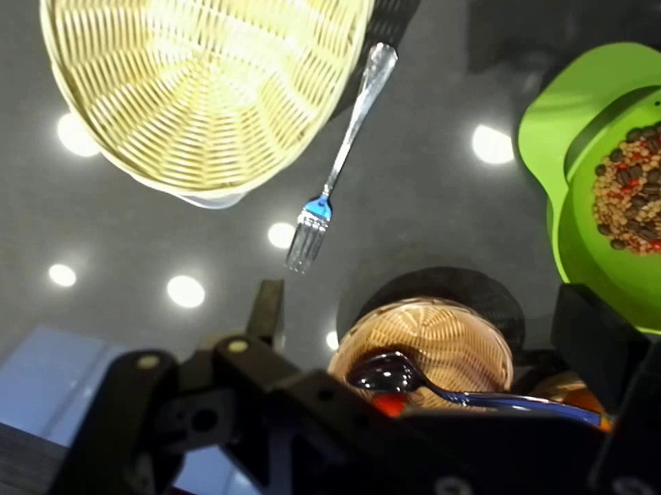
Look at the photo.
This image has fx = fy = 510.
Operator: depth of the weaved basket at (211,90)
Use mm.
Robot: approximately 346 mm
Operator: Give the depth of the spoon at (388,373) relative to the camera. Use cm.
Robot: approximately 48.9 cm
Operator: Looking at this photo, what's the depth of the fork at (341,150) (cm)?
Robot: approximately 40.2 cm
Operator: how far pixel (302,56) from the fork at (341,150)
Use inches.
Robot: approximately 4.0 in
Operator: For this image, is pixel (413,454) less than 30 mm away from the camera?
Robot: nope
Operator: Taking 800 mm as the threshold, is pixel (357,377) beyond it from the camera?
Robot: nope
